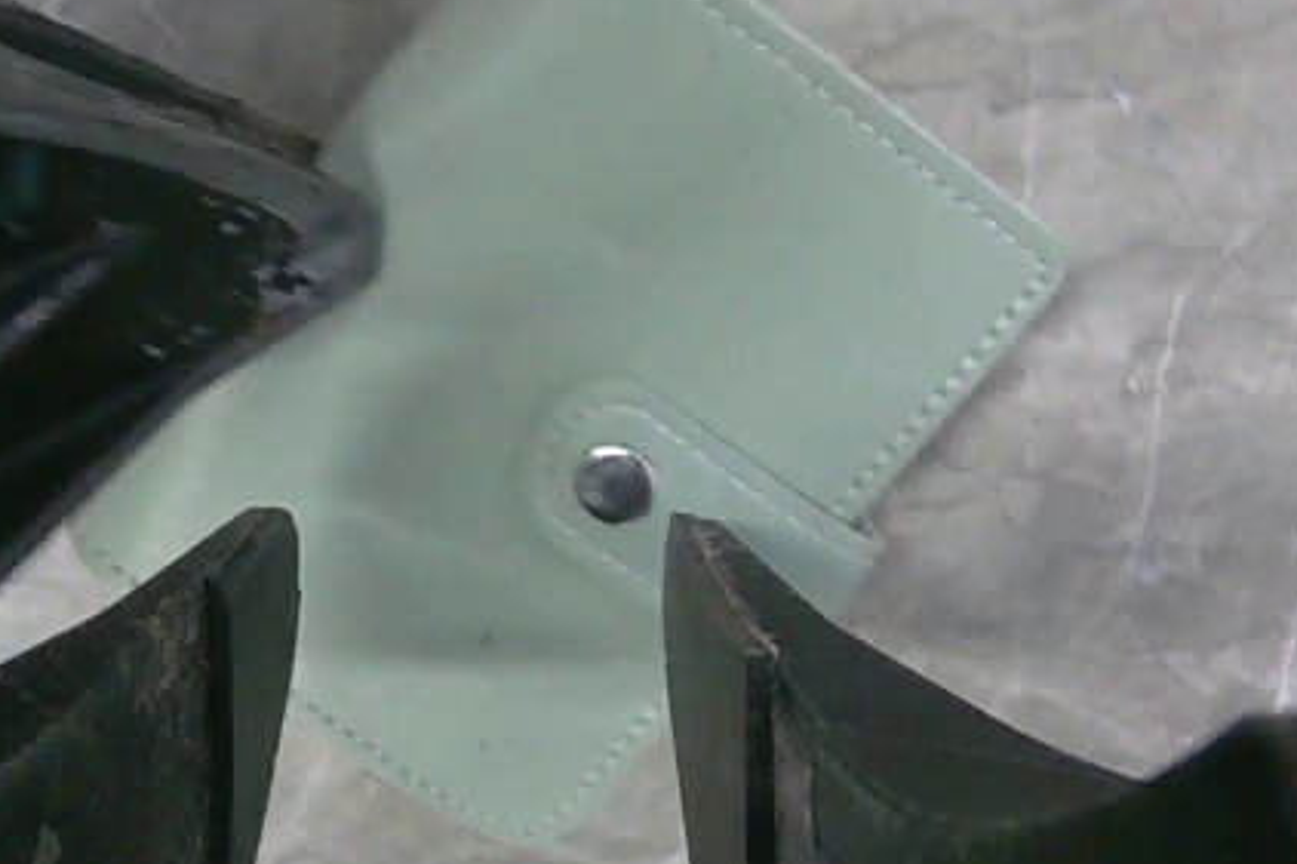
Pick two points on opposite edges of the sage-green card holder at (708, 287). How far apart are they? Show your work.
Actual span ≈ 11.1 cm
Opposite edges: (327, 726), (819, 54)
Apparent span = √((819 − 327)² + (726 − 54)²) = 833 px
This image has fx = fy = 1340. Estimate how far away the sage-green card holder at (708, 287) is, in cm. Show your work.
Distance = focal length × actual span ÷ apparent span = 1340 × 11.1 ÷ 833 = 17.9 cm
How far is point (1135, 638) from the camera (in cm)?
17.5
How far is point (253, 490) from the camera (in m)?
0.18
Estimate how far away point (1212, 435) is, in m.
0.17
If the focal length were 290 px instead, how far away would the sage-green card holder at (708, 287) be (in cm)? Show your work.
Distance = focal length × actual span ÷ apparent span = 290 × 11.1 ÷ 833 = 3.9 cm
